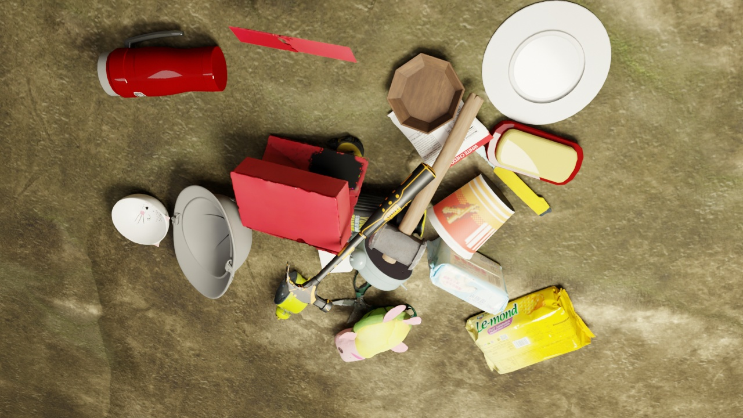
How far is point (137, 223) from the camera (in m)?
1.085
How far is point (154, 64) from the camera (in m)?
0.877
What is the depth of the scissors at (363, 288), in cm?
118.8
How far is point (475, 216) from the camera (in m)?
0.939
